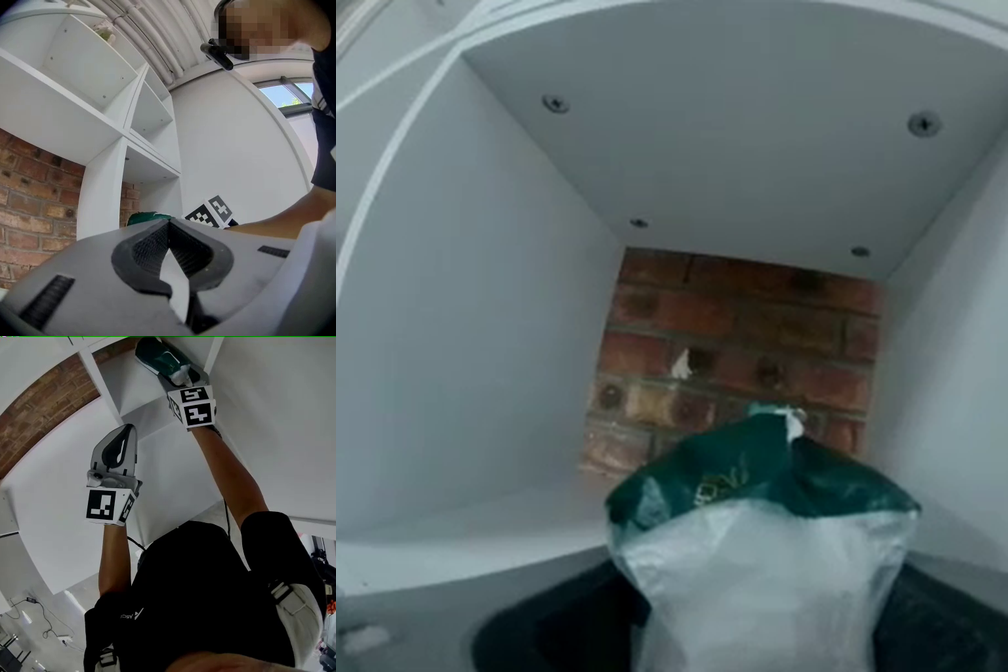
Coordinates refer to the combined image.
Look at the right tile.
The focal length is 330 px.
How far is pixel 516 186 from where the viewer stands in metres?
0.205

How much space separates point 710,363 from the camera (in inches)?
15.82

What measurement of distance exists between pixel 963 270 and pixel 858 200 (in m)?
0.083

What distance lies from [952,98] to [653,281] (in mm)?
380

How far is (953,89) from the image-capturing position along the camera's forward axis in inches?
3.54

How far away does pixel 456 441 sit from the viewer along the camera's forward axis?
18.5cm

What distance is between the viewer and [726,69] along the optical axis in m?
0.130

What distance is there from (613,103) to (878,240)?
20.0cm

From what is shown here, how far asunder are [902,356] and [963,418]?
0.331ft

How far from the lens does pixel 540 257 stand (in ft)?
0.791

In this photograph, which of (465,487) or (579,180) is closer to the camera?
(465,487)

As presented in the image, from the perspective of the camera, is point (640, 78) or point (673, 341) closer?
point (640, 78)

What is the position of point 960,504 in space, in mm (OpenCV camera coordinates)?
(122, 73, 97)

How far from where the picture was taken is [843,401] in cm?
34.8

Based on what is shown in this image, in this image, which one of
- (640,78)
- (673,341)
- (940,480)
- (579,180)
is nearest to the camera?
(940,480)

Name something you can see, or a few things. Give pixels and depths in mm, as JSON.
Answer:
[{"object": "red brick wall", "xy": [716, 343], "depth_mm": 405}]

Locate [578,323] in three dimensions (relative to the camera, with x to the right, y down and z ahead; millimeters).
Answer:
(-82, -11, 299)

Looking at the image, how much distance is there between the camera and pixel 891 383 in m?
0.219
